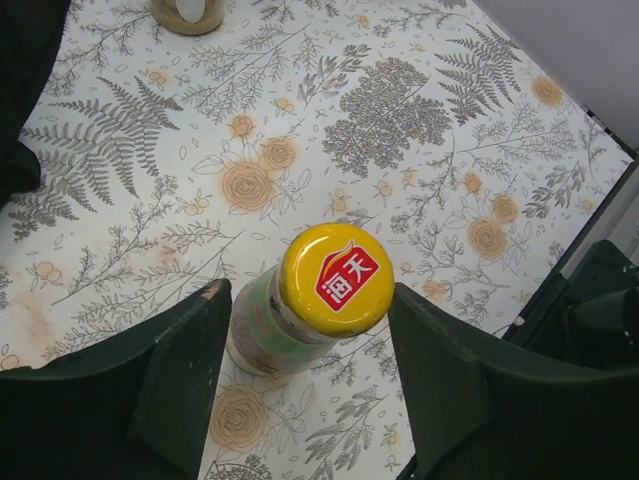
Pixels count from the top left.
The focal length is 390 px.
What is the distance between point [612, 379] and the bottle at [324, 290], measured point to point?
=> 7.0 cm
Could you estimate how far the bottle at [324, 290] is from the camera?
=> 10.4 cm
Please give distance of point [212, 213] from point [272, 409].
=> 14.9 cm
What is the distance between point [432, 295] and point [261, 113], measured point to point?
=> 21.3 cm
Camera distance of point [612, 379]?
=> 4.0 cm
